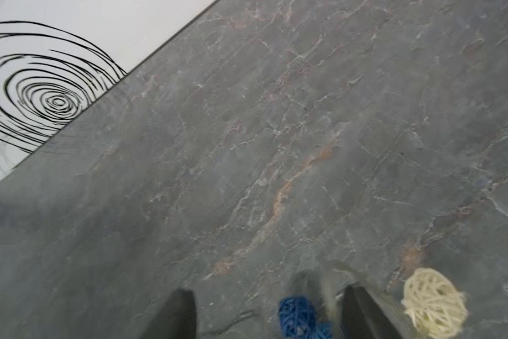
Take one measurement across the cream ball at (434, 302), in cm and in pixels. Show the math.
True size ~ 3.4 cm
Edges: (414, 326), (452, 284)
Apparent size = sqrt((452 - 414)**2 + (326 - 284)**2) = 57 px
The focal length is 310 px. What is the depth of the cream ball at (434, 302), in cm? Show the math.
Depth = focal length * true size / apparent size = 310 * 3.4 / 57 = 18.5 cm
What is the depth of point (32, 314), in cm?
41.8
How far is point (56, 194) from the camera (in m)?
0.493
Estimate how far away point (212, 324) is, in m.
0.271
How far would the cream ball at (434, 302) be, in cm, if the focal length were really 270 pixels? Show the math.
Depth = focal length * true size / apparent size = 270 * 3.4 / 57 = 16.1 cm
